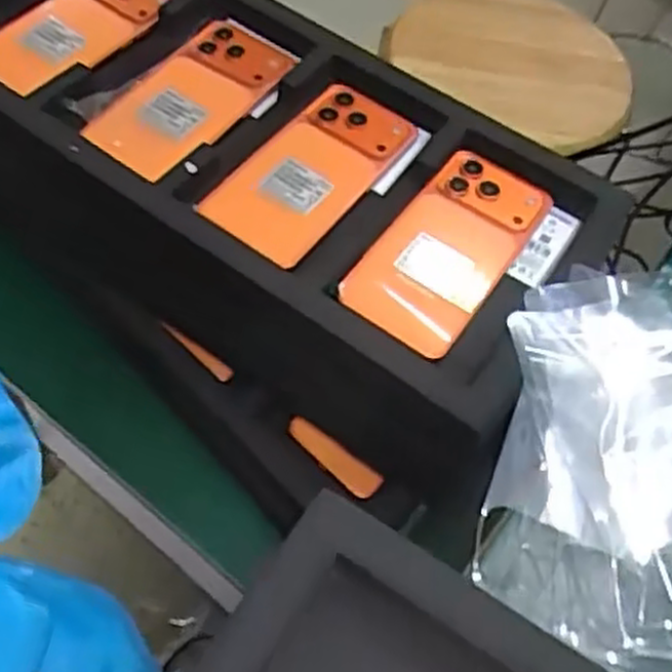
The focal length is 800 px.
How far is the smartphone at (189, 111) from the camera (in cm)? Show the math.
Opposite edges: (114, 160), (267, 40)
Physical span across the view ≈ 13.7 cm
Span in the image = √((267 − 114)² + (160 − 40)²) = 194 px
Depth = focal length × physical span ÷ span in the image = 800 × 13.7 ÷ 194 = 56.5 cm
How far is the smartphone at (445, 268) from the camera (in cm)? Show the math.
Opposite edges: (503, 168), (383, 331)
Physical span across the view ≈ 13.0 cm
Span in the image = √((503 − 383)² + (331 − 168)²) = 202 px
Depth = focal length × physical span ÷ span in the image = 800 × 13.0 ÷ 202 = 51.5 cm
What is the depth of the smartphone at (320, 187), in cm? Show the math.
Opposite edges: (379, 103), (242, 242)
Physical span across the view ≈ 13.1 cm
Span in the image = √((379 − 242)² + (242 − 103)²) = 195 px
Depth = focal length × physical span ÷ span in the image = 800 × 13.1 ÷ 195 = 53.7 cm
